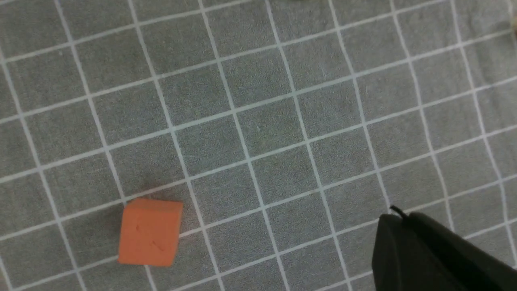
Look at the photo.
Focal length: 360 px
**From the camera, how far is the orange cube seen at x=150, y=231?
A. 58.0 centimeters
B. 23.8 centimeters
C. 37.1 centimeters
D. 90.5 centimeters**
B

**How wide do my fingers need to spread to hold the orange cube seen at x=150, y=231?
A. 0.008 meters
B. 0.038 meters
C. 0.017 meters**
B

